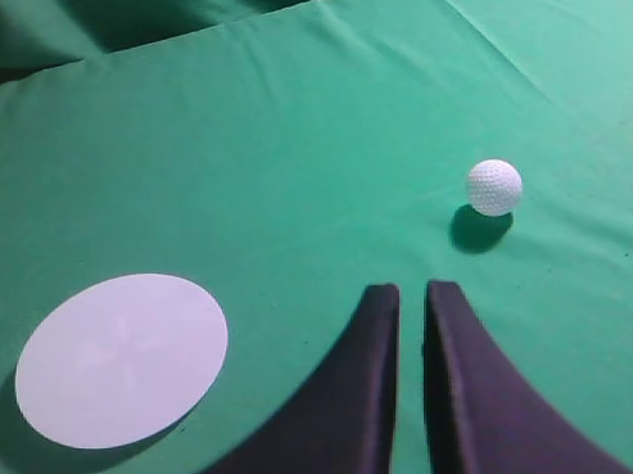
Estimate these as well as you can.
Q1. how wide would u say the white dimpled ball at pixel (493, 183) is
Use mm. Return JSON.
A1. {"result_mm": 37}

